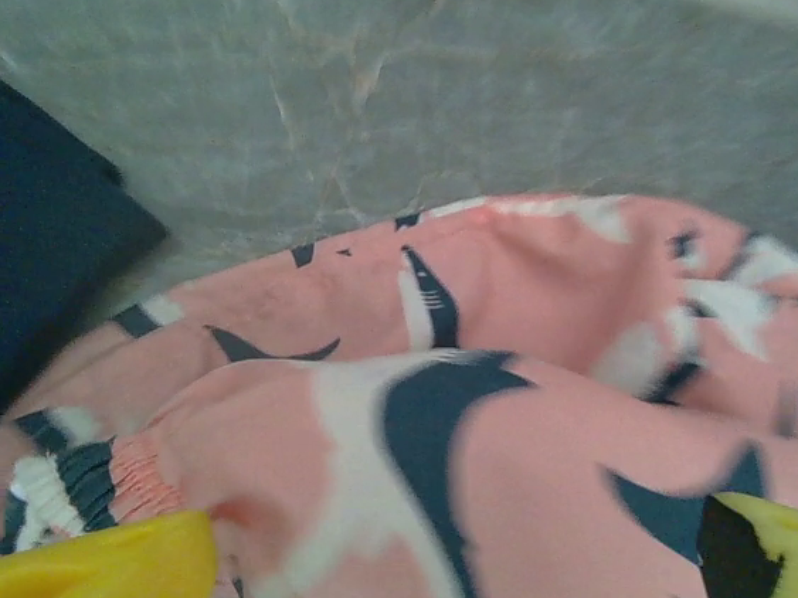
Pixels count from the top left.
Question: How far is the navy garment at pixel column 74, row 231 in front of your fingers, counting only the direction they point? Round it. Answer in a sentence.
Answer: The approach-axis offset between the TCP and the navy garment at pixel column 74, row 231 is 12 cm.

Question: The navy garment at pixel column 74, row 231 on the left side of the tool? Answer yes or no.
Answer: Yes.

